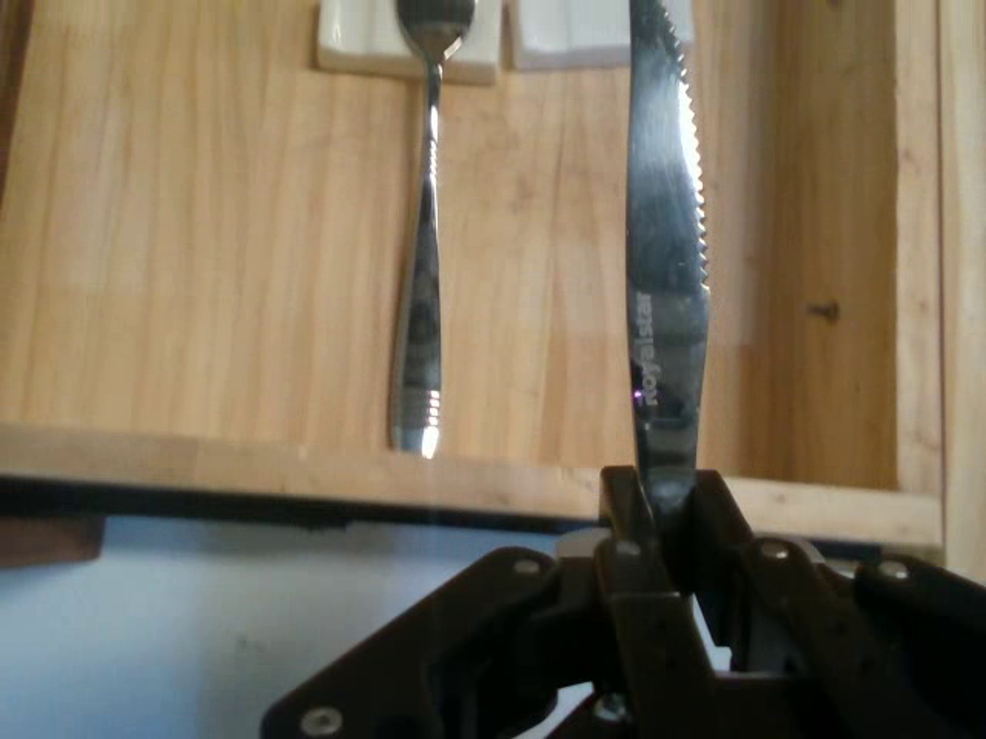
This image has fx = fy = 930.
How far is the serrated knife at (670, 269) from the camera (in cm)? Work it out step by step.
Actual size: about 1.4 cm
Edges: (628, 270), (705, 269)
Size in pixels = sqrt((705 - 628)^2 + (270 - 269)^2) = 77 px
Distance from the camera = focal length * actual size / size in pixels = 930 * 1.4 / 77 = 16.9 cm
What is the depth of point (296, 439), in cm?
36.7
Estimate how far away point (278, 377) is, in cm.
37.0
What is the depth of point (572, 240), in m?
0.387
